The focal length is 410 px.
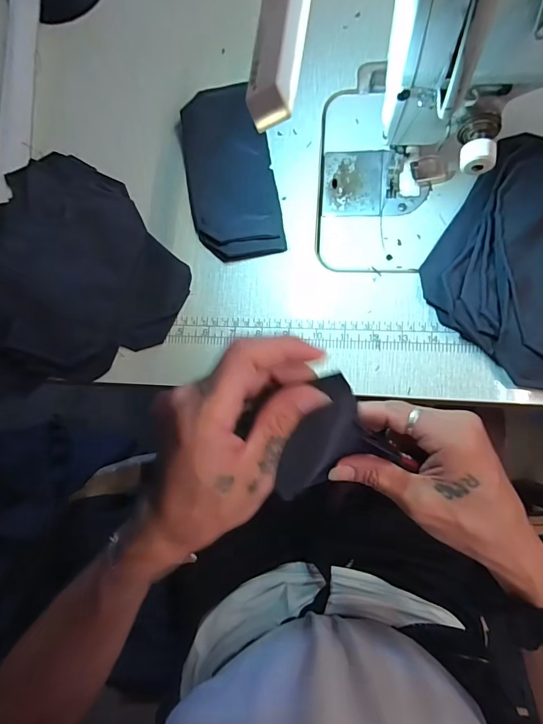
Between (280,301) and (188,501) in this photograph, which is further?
(280,301)

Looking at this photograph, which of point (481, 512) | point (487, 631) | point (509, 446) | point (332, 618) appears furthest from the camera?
point (509, 446)

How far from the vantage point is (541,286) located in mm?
344

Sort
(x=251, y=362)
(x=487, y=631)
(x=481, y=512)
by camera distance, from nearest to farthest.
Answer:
1. (x=251, y=362)
2. (x=481, y=512)
3. (x=487, y=631)

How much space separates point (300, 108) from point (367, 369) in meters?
0.267

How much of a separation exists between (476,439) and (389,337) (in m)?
0.138

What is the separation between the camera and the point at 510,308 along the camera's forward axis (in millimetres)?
340

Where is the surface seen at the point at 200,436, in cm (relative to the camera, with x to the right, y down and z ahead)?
(-3.4, 3.6, 19.9)

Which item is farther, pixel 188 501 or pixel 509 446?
pixel 509 446

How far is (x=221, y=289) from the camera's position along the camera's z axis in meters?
0.398

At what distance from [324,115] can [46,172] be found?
283 millimetres

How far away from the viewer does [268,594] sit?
0.488m

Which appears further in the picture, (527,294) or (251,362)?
(527,294)

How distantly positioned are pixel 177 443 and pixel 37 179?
0.368 metres

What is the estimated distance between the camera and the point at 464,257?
36.0 cm

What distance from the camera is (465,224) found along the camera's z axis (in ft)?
1.214

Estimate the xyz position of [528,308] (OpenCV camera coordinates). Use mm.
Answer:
(210, -43, 339)

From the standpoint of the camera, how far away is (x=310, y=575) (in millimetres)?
498

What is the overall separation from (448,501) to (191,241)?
317mm

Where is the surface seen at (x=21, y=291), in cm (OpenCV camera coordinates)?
(-22.1, -6.2, 36.9)

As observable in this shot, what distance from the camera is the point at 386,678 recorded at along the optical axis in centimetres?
31.5

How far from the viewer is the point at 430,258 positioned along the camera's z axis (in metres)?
0.373

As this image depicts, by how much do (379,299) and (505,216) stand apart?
119mm
